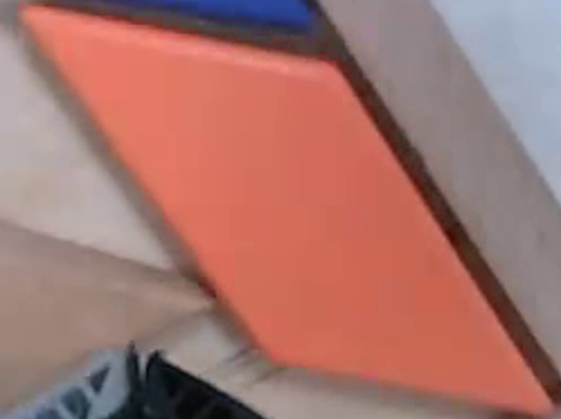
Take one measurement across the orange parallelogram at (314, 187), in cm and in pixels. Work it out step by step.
Physical size ≈ 2.5 cm
Endpoints: (199, 272), (384, 136)
Apparent size = sqrt((384 - 199)^2 + (272 - 136)^2) = 230 px
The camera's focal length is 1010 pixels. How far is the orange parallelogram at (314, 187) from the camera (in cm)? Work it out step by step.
Distance from the camera = focal length * physical size / apparent size = 1010 * 2.5 / 230 = 11.0 cm
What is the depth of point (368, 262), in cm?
11.1
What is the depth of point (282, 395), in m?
0.124
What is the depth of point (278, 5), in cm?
10.4
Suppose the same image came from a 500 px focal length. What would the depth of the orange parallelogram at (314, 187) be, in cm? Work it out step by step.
Distance from the camera = focal length * physical size / apparent size = 500 * 2.5 / 230 = 5.4 cm
